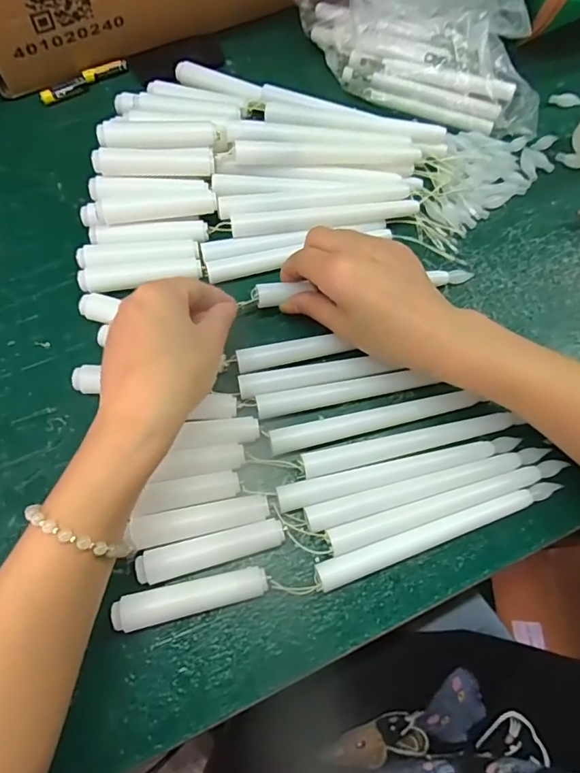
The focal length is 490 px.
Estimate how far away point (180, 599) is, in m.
0.282
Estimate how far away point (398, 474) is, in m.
0.319
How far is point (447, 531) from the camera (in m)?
0.305
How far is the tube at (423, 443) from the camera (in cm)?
33.8
